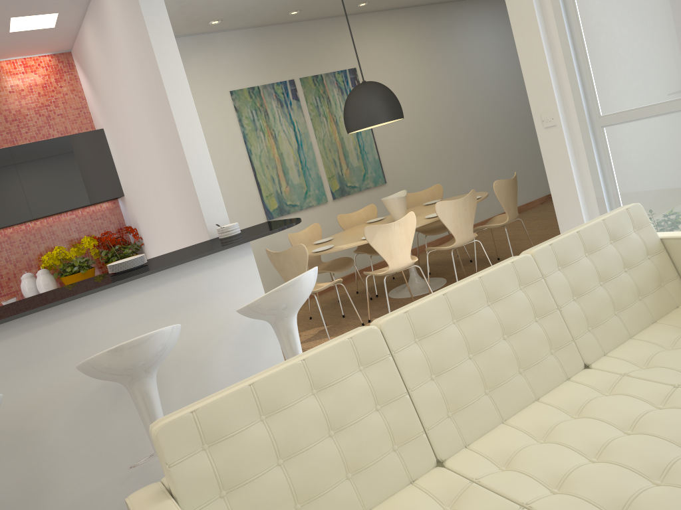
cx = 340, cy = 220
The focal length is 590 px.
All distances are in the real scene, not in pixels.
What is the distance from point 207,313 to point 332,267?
298 cm

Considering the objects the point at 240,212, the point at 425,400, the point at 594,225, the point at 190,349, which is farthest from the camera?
the point at 240,212

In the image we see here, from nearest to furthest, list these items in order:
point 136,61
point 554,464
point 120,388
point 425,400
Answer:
point 554,464 < point 425,400 < point 120,388 < point 136,61

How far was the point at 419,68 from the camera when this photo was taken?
793 centimetres

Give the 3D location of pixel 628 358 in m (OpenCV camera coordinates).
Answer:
(1.12, 0.54, 2.30)

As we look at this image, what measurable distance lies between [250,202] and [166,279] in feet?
11.9

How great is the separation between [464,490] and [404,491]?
0.19 metres

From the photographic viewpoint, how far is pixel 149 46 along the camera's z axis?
12.1ft

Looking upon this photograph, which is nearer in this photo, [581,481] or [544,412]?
[581,481]

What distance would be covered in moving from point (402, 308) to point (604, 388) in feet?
2.63

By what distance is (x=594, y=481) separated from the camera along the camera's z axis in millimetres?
1638

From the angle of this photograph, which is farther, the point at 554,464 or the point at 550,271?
the point at 550,271

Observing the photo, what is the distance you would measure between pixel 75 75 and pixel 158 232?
2.05 m

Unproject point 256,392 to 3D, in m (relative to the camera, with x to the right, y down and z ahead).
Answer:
(-0.25, 0.51, 1.75)

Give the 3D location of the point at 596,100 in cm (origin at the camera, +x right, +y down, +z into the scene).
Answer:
(195, -91, 448)

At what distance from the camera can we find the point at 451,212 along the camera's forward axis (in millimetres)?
5216

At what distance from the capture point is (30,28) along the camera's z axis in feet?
16.0

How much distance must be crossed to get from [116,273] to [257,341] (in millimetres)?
862

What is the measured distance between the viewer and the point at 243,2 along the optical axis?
18.7ft

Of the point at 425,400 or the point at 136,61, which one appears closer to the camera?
the point at 425,400

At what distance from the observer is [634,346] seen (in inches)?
93.2

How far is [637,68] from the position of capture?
4.16 m

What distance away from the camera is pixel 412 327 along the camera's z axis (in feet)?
6.70
